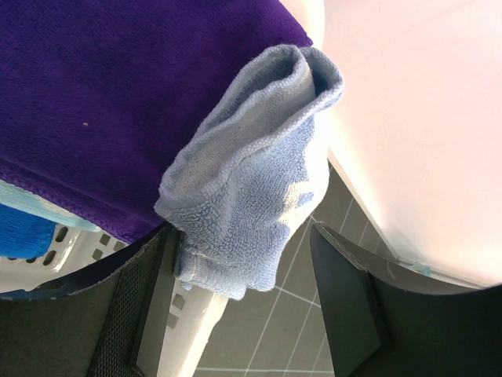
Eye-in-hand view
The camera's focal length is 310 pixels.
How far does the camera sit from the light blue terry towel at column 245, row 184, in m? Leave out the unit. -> 0.136
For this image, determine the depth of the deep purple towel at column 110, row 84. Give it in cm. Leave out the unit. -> 13.8
